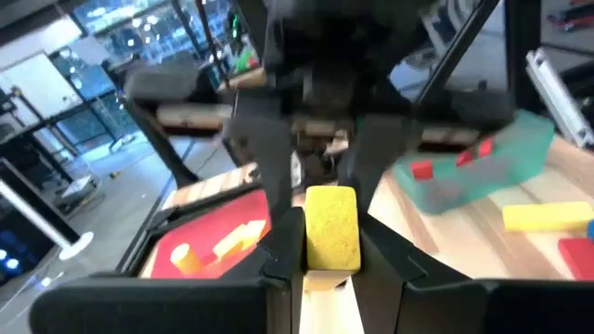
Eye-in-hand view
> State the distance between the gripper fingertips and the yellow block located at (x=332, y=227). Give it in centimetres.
2.4
